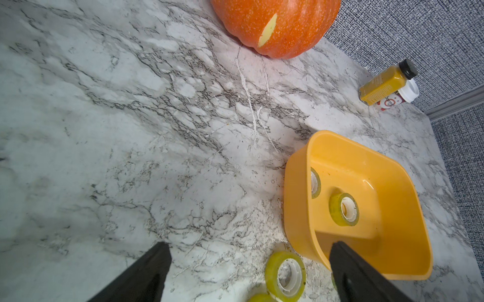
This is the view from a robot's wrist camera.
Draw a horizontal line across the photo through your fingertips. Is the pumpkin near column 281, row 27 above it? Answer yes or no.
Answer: Yes
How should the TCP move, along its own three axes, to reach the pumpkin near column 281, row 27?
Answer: Right by 4.8 cm; up by 12.8 cm; forward by 21.9 cm
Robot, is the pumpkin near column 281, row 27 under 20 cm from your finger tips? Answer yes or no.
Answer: No
